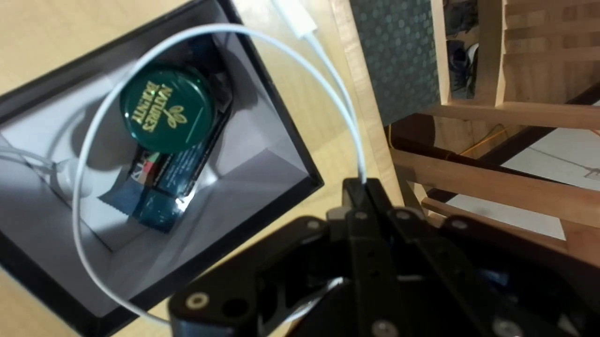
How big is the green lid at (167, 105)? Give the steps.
True size ~ 4.1 cm
Edge pixels: (167, 64), (167, 152)
Size in the image = 152 - 64 = 88 px
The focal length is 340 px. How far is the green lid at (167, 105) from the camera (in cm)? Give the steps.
Depth = focal length * true size / size in the image = 340 * 4.1 / 88 = 15.8 cm
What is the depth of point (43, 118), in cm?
22.9
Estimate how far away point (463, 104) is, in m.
0.766
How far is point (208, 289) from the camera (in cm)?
9.0
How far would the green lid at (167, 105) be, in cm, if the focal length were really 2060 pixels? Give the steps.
Depth = focal length * true size / size in the image = 2060 * 4.1 / 88 = 96.0 cm
